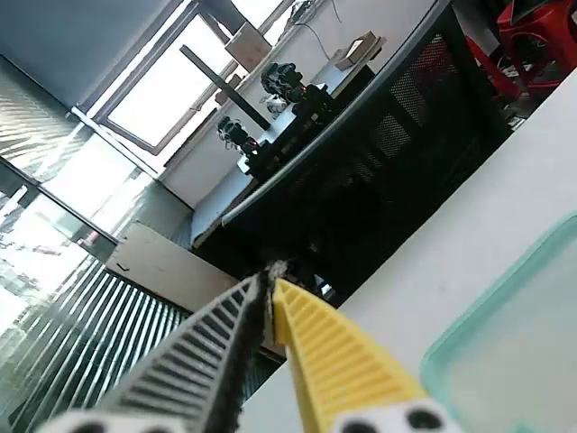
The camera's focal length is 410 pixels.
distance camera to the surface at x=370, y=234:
68.2 cm
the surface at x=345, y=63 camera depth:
146.8 cm
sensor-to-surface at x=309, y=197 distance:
59.2 cm
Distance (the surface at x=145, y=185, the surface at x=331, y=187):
114.7 cm
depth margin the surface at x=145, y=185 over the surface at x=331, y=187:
96.9 cm
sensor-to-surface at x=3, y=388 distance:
60.3 cm
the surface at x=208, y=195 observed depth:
171.4 cm
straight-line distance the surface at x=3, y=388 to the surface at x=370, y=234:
61.2 cm
